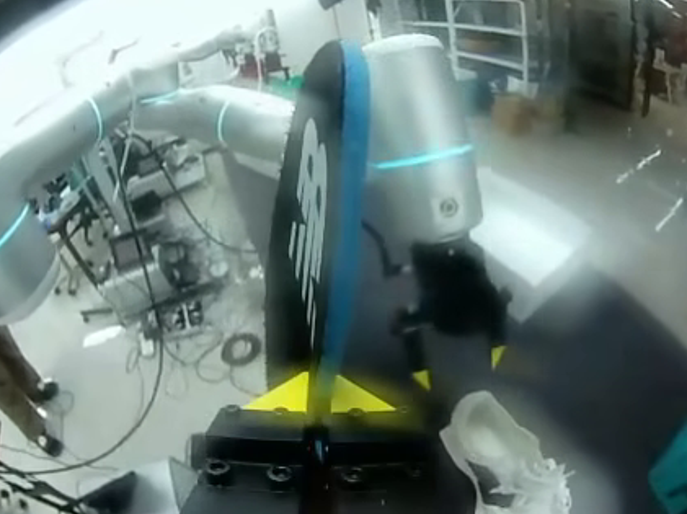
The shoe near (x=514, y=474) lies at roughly 0.3 metres from the camera.
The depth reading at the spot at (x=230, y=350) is 1.6 metres.
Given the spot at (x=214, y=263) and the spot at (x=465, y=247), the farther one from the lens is the spot at (x=214, y=263).
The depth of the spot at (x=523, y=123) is 3.0 metres.
